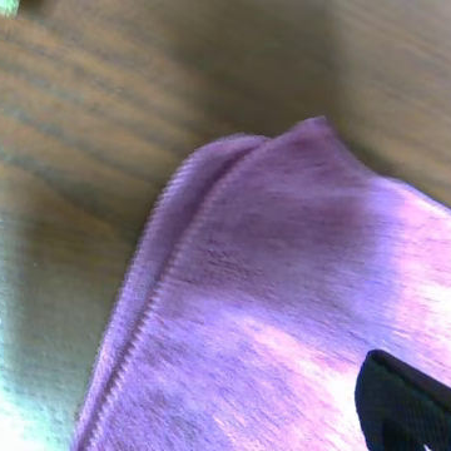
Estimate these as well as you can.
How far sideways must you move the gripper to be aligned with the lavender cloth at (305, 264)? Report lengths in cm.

right by 5.6 centimeters

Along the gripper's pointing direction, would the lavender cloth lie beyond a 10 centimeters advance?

nope

